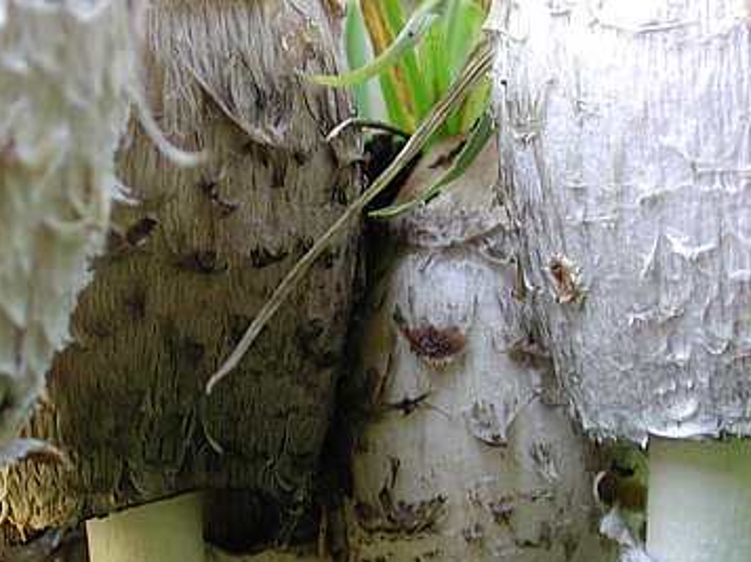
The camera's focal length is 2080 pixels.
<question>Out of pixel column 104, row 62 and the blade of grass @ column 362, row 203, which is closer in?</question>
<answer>pixel column 104, row 62</answer>
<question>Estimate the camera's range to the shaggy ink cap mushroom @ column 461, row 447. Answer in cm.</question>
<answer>26.5 cm</answer>
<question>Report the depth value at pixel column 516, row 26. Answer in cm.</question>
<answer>24.3 cm</answer>
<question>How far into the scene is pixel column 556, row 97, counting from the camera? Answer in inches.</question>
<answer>9.3 in</answer>
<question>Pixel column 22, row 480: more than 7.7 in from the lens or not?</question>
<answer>yes</answer>
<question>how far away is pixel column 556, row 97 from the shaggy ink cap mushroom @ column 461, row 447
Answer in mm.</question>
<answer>50 mm</answer>
